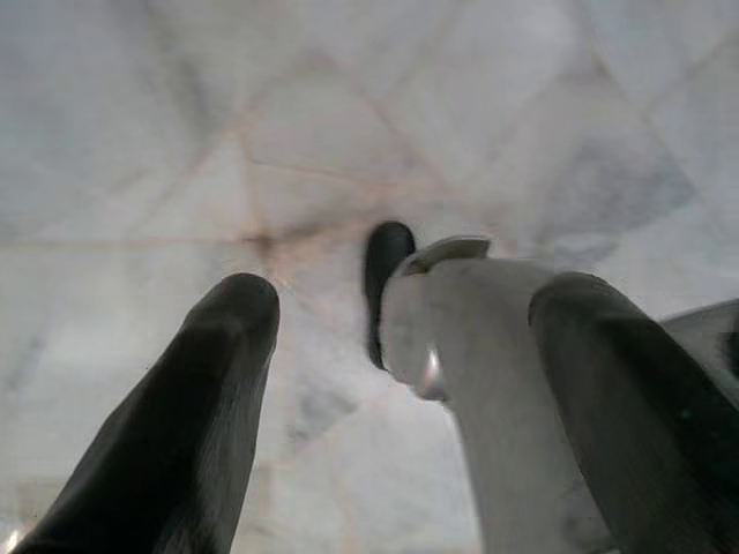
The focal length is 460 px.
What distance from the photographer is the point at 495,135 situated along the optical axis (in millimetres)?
590

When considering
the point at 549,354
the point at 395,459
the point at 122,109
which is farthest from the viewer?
the point at 395,459

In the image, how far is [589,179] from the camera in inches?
24.18

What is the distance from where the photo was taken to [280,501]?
64.1 cm

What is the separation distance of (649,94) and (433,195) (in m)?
0.31

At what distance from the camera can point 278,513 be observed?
2.109ft

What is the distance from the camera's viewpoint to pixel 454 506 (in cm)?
67.1

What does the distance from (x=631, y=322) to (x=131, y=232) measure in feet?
1.99

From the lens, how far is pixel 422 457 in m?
0.65

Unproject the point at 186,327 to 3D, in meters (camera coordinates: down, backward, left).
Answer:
(0.008, -0.075, 0.030)

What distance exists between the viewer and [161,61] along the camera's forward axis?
537mm

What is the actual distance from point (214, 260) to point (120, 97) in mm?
218

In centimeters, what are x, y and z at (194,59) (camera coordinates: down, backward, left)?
(-25.7, -54.0, 20.9)

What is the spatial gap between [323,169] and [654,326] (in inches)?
21.05

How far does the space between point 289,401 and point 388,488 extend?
192mm

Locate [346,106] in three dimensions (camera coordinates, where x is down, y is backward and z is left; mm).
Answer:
(-210, -567, 31)

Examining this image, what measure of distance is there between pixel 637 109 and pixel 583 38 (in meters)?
0.12

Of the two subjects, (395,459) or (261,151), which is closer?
(261,151)

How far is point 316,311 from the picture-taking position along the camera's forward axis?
612 millimetres

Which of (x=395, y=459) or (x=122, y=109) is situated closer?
(x=122, y=109)

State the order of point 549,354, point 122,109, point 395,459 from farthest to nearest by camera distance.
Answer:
point 395,459 → point 122,109 → point 549,354

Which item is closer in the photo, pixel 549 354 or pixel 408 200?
pixel 549 354

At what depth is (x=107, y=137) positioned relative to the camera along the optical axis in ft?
1.80
